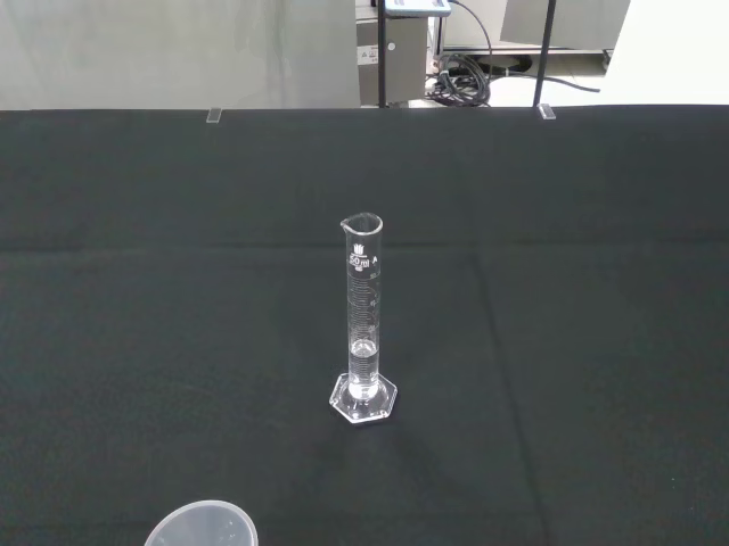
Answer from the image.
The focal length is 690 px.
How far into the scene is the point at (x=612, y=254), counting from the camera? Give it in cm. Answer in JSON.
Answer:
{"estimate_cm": 79.8}
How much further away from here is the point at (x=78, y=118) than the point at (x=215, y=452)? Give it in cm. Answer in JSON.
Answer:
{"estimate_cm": 42.9}
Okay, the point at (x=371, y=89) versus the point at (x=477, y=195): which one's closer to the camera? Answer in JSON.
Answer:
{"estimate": "point at (x=477, y=195)"}
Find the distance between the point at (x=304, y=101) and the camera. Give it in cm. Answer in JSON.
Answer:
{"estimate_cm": 182.1}
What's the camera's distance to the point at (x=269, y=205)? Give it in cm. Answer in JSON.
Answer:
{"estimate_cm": 86.2}
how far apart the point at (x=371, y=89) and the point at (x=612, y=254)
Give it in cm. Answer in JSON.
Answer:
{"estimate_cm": 151.1}
